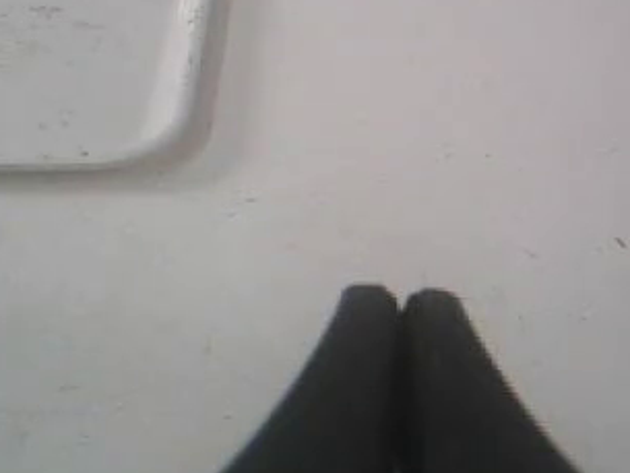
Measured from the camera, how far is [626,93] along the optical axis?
0.43 m

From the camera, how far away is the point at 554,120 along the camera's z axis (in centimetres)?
41.7

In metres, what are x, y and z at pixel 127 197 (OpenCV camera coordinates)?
(-0.069, -0.015, 0.384)

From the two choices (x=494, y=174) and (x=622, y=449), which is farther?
(x=494, y=174)

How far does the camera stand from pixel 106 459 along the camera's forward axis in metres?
0.30

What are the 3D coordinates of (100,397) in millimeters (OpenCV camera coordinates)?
(-63, 47, 319)

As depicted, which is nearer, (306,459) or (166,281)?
(306,459)

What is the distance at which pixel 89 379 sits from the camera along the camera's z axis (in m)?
0.32

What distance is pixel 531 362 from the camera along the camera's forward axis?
32.6 cm

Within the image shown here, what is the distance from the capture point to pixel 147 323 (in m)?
0.34

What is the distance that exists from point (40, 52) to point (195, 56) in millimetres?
67

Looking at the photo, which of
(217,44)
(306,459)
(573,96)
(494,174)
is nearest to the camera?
(306,459)

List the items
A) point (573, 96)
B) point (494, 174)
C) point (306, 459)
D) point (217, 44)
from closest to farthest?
point (306, 459)
point (494, 174)
point (573, 96)
point (217, 44)

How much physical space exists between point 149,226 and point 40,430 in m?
0.09

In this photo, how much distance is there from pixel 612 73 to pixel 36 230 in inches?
9.85

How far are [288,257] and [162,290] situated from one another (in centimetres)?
4.4

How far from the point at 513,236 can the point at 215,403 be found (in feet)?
0.40

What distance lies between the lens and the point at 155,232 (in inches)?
14.58

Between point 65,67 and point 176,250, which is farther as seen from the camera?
point 65,67

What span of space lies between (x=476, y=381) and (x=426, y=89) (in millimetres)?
348

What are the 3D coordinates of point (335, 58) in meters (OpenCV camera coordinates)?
(0.009, -0.079, 0.451)

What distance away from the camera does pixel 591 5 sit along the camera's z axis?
0.48m

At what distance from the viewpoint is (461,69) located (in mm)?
444
